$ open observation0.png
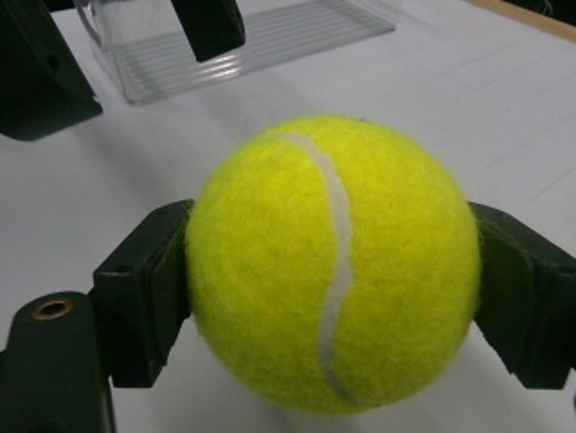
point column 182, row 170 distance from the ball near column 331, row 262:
17.9 centimetres
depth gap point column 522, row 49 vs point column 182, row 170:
11.9 centimetres
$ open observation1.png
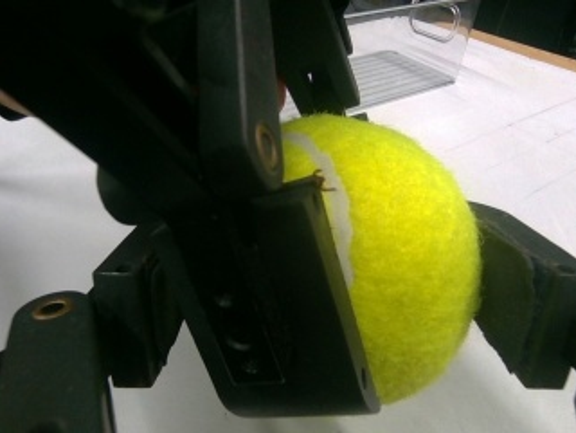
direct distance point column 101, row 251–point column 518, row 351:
18.5 centimetres
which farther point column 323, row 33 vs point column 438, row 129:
point column 438, row 129
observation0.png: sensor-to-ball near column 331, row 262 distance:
5.6 centimetres
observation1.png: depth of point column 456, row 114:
30.6 centimetres
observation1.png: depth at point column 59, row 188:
23.4 centimetres
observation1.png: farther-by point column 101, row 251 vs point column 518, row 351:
13.1 centimetres
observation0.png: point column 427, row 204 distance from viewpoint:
6.0 centimetres
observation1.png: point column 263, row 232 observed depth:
6.0 centimetres
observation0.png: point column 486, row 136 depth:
24.9 centimetres
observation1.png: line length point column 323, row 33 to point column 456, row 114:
23.9 centimetres
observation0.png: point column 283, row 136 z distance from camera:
6.6 centimetres
